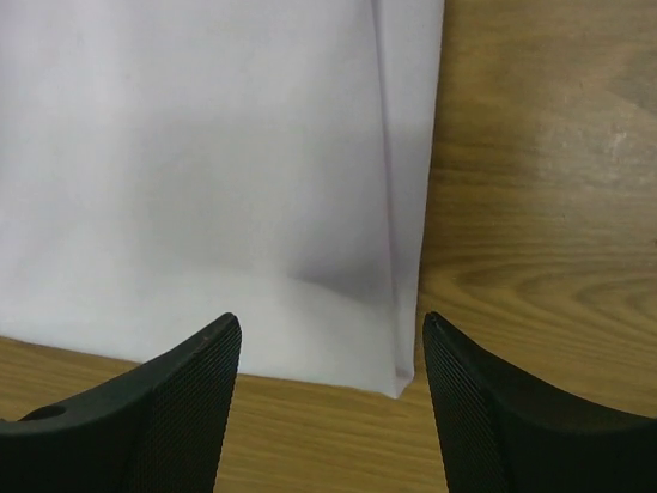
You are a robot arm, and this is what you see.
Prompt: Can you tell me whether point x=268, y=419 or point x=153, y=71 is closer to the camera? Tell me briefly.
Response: The nearer one is point x=153, y=71.

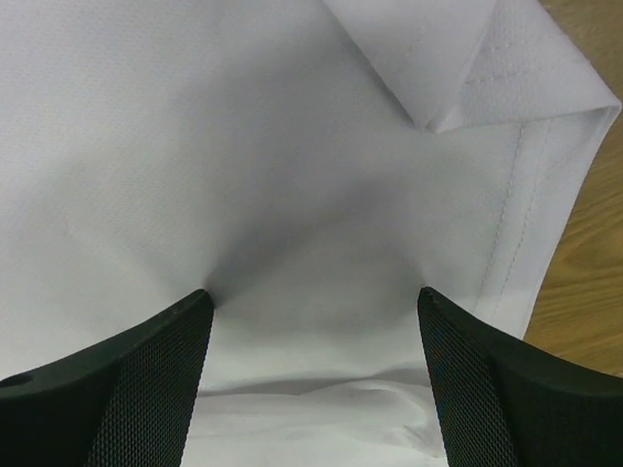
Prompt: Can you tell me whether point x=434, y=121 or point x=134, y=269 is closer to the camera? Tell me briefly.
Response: The nearer one is point x=434, y=121.

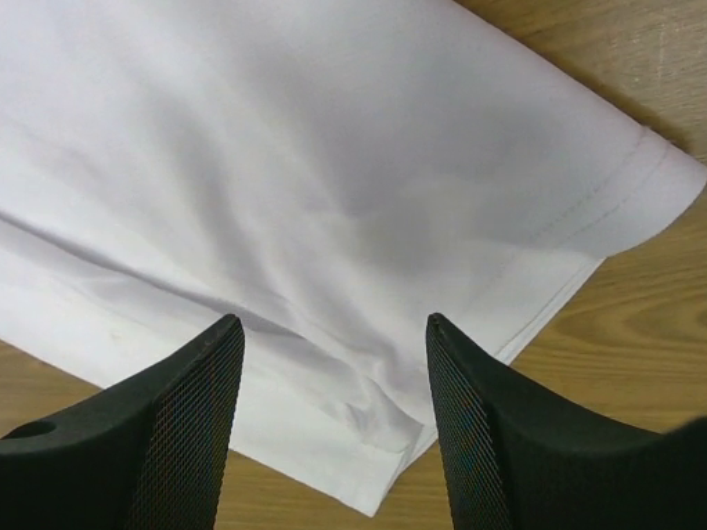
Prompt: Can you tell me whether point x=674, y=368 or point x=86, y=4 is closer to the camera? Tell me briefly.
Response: The nearer one is point x=86, y=4.

